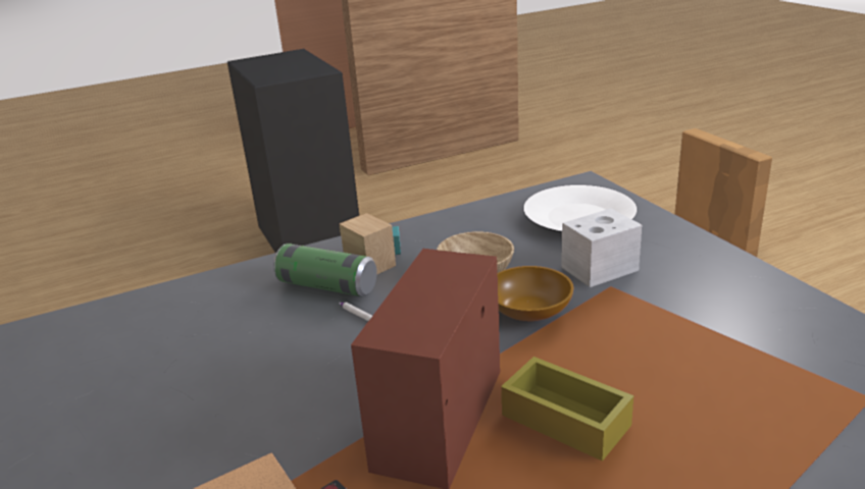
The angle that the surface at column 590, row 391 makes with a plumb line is 0 degrees.
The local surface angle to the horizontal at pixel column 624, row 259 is 90 degrees.
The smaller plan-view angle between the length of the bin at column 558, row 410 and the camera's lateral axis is 39 degrees.
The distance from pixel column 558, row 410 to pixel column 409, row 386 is 16.1 centimetres.
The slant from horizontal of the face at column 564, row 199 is 24 degrees.
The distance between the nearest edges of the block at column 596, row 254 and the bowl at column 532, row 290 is 4.2 centimetres.
